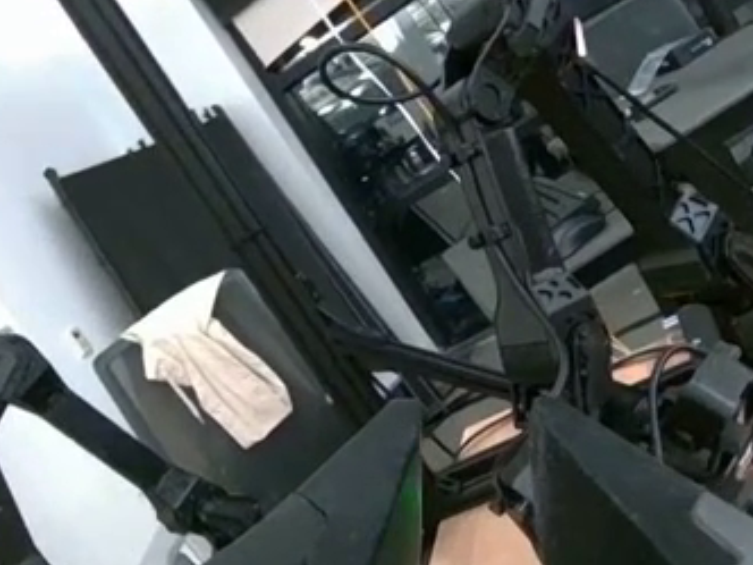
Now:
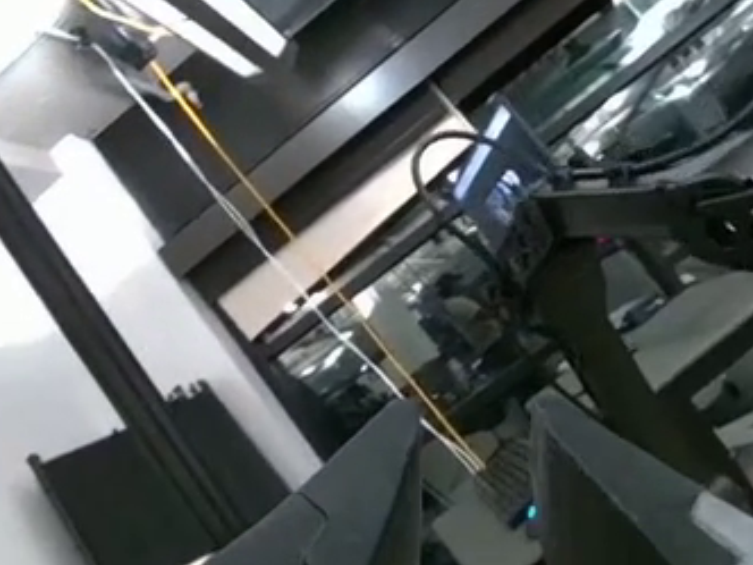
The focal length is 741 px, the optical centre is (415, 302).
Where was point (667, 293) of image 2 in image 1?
[718, 34]
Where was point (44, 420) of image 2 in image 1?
[57, 136]
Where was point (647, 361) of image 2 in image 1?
[681, 106]
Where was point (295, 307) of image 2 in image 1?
[315, 34]
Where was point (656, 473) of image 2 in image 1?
on the gripper
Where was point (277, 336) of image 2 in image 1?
[294, 64]
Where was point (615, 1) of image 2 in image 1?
out of view
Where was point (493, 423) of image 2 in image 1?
hidden
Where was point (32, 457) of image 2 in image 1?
[49, 171]
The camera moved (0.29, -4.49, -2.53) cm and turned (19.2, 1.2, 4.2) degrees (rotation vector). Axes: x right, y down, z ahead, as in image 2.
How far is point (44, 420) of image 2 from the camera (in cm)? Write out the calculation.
In image 1: (57, 136)
Lens distortion: small
With the camera's turn undone = (57, 136) rotated by (-19.2, -1.2, -4.2) degrees = (40, 414)
Parallax in y = 414 - 420 = -6 px, too small to triangulate
Depth by eye ≈ 337.6 cm
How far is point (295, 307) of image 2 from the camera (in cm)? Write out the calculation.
In image 1: (315, 34)
Lens distortion: small
With the camera's turn undone = (315, 34) rotated by (-19.2, -1.2, -4.2) degrees = (296, 301)
Parallax in y = 301 - 307 = -6 px, too small to triangulate
Depth by eye ≈ 370.2 cm
